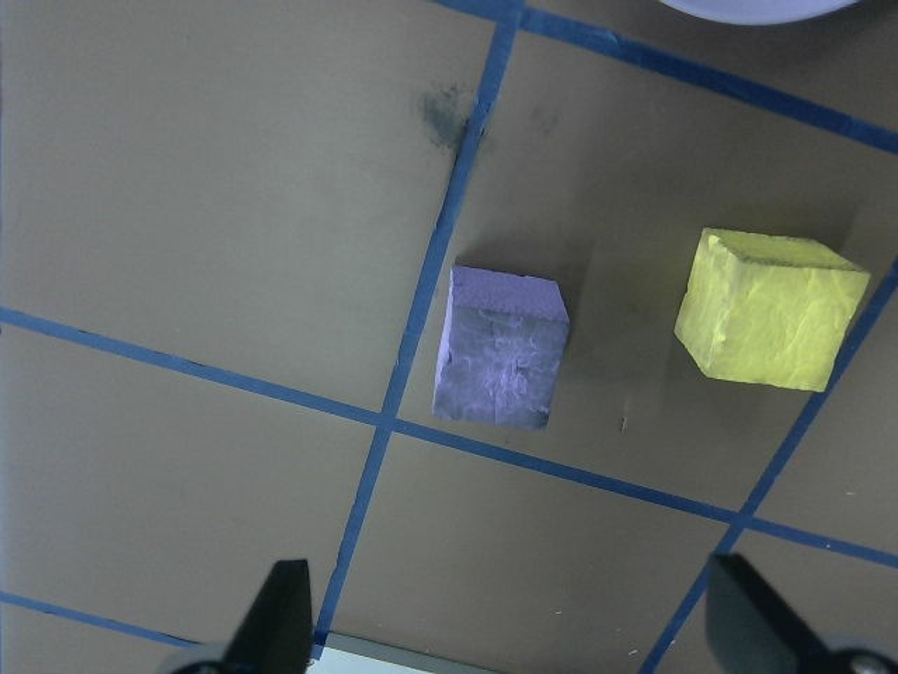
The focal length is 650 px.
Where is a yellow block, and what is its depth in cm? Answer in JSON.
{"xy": [771, 308], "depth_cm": 30.0}
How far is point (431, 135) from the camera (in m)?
0.330
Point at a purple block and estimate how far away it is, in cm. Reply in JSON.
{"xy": [500, 346], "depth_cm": 31.3}
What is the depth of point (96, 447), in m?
0.417
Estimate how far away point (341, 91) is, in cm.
32.3
